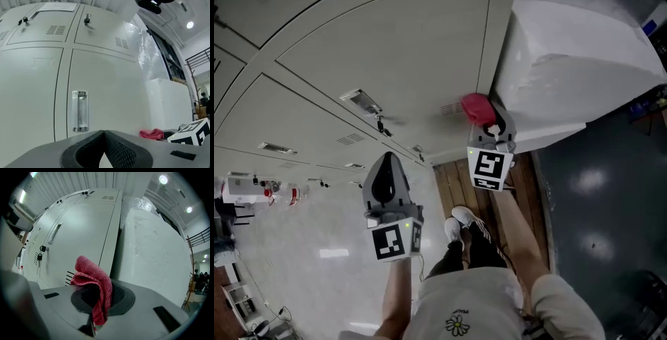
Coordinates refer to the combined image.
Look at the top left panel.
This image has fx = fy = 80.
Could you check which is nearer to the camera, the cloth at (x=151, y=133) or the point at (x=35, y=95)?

The point at (x=35, y=95)

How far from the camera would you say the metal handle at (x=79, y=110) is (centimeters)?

18.1cm

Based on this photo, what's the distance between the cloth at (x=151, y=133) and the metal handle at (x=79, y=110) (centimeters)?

22.8cm

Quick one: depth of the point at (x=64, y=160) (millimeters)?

35mm

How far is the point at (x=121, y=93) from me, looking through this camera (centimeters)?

24.7cm

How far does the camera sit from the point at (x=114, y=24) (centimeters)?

39.7cm

